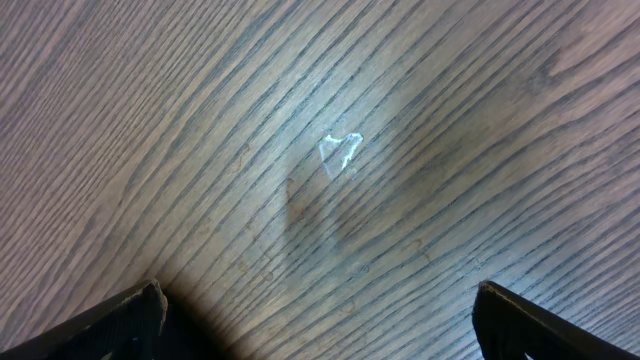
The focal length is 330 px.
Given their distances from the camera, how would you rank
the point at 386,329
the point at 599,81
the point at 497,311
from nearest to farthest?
1. the point at 497,311
2. the point at 599,81
3. the point at 386,329

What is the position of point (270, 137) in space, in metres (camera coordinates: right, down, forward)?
(-0.026, -0.023, 0.178)

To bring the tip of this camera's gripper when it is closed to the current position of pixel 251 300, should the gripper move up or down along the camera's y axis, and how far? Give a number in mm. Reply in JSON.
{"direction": "down", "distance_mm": 39}

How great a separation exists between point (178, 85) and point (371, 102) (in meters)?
0.11

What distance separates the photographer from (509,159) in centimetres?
15.7

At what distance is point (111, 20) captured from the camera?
187mm

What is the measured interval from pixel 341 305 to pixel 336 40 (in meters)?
0.14

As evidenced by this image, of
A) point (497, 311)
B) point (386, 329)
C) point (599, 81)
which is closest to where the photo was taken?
point (497, 311)

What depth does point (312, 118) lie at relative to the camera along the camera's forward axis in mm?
172

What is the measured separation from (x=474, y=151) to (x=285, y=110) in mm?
99

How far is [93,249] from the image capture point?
213mm

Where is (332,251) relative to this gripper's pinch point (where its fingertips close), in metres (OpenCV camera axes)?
(0.009, 0.006, 0.086)

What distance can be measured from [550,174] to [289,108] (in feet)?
0.44

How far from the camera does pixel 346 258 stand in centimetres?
18.0

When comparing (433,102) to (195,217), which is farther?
(195,217)

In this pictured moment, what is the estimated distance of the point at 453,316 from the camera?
0.568 ft

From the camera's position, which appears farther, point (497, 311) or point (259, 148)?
point (259, 148)

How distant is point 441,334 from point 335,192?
0.317 feet

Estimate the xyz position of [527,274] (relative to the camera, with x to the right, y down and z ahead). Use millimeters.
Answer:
(107, 49, 163)

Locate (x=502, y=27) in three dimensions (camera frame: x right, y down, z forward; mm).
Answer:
(86, -70, 150)

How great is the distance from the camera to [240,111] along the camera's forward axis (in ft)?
0.59

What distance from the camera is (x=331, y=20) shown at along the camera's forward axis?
0.16 m

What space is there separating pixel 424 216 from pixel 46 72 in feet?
0.80

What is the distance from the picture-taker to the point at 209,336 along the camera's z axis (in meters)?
0.20

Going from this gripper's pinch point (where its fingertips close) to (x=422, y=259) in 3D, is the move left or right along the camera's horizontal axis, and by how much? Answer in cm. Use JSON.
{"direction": "right", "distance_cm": 5.6}

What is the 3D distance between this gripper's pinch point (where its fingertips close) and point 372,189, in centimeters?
8.7

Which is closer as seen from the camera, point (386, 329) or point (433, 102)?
point (433, 102)
